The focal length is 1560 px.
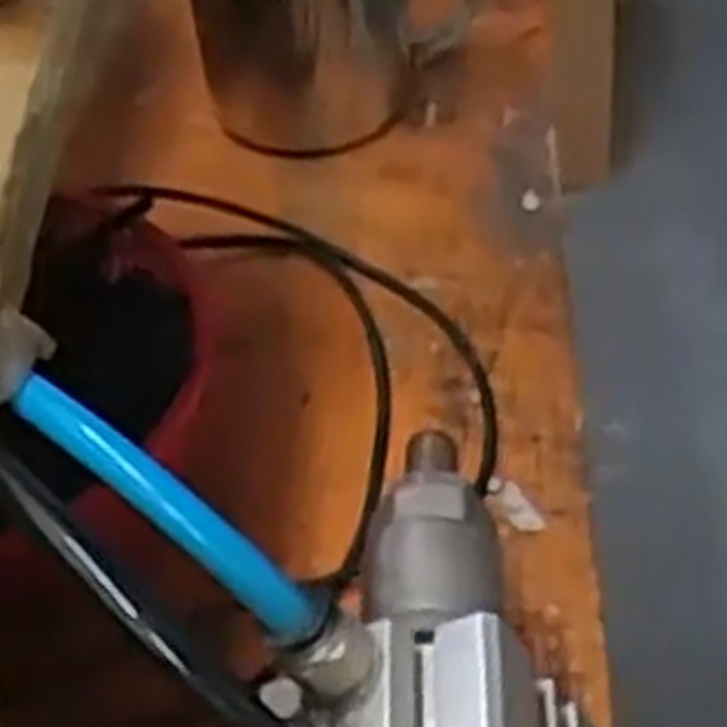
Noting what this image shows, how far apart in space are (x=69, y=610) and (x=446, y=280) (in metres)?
0.168

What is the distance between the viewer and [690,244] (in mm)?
1655

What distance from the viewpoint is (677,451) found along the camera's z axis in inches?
55.28

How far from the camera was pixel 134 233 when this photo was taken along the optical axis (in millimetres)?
437

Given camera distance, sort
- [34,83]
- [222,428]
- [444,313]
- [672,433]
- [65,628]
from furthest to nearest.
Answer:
[672,433] → [444,313] → [222,428] → [65,628] → [34,83]

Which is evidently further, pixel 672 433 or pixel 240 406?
pixel 672 433

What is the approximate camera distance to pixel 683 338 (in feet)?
5.161

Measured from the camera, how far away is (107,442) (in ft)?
0.852

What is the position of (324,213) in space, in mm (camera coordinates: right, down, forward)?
(-12, -47, 496)

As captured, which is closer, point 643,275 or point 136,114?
point 136,114

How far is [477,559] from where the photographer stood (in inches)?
12.17

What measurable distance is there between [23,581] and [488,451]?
0.132 metres

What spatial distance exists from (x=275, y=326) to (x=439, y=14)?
0.160 m

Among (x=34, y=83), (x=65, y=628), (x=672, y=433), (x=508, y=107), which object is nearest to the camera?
(x=34, y=83)

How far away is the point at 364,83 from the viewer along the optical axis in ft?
1.712

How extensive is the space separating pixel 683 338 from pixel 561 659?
4.046 feet

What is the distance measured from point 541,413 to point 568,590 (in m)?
0.060

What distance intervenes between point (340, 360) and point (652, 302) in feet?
3.796

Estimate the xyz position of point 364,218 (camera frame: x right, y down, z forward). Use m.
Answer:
(0.001, -0.045, 0.494)

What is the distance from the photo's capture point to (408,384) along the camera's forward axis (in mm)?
447

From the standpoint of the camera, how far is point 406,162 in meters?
0.512

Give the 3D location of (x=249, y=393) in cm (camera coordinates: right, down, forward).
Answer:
(-3.2, 0.9, 43.6)

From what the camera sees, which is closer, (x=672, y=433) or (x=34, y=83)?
(x=34, y=83)
